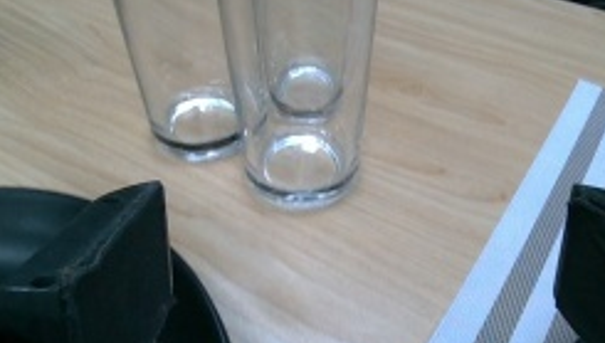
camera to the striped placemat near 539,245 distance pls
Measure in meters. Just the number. 0.238
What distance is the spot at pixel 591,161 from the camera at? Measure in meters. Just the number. 0.279
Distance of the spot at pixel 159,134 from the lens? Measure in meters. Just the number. 0.281
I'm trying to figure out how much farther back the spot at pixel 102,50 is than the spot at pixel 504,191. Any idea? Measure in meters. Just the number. 0.103
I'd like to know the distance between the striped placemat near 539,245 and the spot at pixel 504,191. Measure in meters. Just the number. 0.036
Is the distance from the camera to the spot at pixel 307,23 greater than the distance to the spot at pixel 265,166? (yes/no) no
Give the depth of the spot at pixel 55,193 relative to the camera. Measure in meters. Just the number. 0.213
